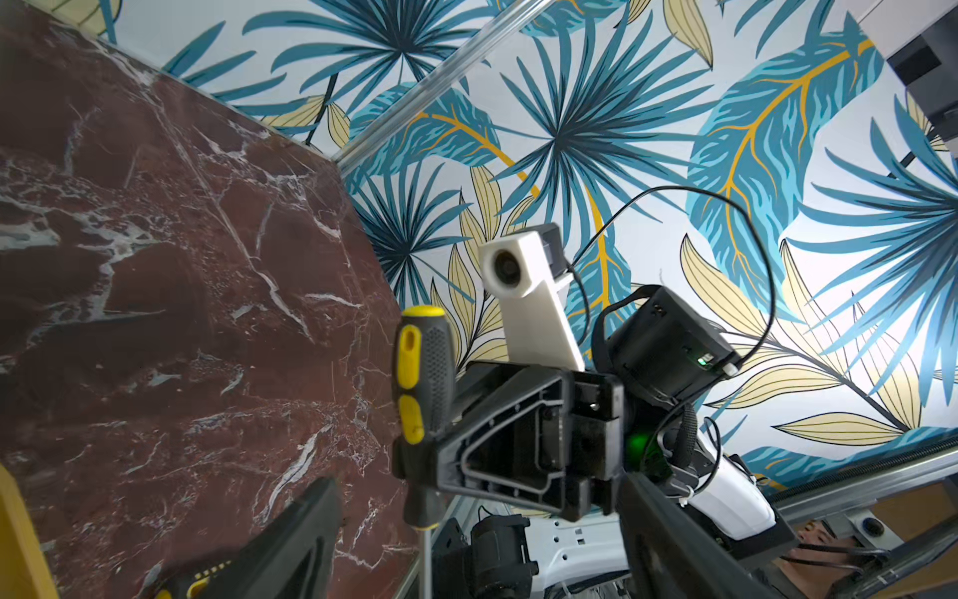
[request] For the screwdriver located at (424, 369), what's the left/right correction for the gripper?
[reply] Something like 0.021 m to the left.
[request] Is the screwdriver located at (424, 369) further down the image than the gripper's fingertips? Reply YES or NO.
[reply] NO.
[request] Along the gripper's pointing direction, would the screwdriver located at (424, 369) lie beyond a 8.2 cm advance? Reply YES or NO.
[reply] NO
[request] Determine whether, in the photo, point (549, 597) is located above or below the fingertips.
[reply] Point (549, 597) appears below the fingertips in the photo.
